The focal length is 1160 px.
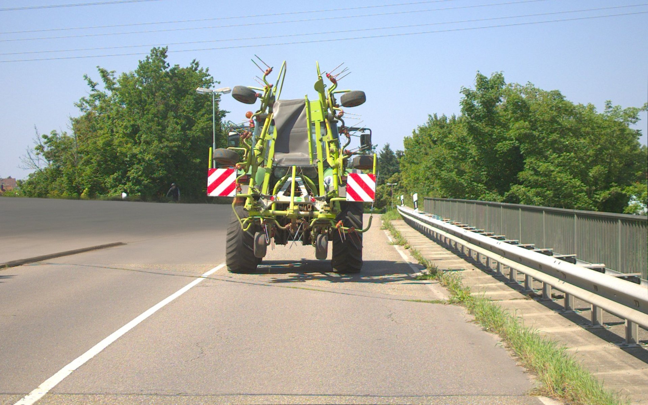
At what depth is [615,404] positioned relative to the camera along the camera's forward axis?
723cm

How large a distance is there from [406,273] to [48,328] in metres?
8.76

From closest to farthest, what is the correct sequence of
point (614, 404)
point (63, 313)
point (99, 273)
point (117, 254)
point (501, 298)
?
point (614, 404) → point (63, 313) → point (501, 298) → point (99, 273) → point (117, 254)

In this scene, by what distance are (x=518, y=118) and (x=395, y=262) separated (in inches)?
965

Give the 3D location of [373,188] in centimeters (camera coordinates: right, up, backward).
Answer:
(75, 15, -1685)

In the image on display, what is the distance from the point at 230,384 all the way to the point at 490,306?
476 cm

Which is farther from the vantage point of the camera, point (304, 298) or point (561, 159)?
point (561, 159)

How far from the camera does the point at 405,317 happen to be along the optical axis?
13.3 meters

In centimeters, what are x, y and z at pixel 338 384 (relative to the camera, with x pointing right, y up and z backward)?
(12, -142, -886)

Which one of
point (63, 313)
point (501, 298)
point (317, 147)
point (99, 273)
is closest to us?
point (63, 313)

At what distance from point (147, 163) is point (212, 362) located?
185 ft

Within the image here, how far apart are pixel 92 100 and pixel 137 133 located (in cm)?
1080

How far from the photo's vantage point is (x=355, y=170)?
18606 millimetres

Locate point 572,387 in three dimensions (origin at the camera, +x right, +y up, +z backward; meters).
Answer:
(1.75, -1.31, -8.06)

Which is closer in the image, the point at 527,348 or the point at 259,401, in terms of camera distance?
the point at 259,401

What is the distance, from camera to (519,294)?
49.6ft

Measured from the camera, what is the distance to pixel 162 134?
226ft

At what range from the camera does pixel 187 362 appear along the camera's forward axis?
9850 millimetres

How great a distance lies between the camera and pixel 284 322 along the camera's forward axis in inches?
500

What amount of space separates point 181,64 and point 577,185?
38.1 meters

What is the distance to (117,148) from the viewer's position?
6565cm

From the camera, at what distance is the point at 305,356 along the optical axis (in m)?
10.2

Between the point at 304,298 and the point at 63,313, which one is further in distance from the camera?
the point at 304,298
